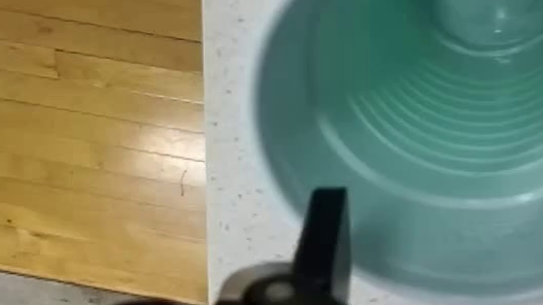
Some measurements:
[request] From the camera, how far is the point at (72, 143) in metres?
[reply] Around 1.37 m.
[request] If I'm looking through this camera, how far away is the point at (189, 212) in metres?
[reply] Around 1.38 m.
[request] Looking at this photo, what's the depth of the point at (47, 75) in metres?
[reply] Around 1.32 m.
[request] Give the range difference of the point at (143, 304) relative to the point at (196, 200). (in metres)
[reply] Around -1.25 m.
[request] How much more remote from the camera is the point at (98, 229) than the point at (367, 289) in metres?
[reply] Around 1.13 m.
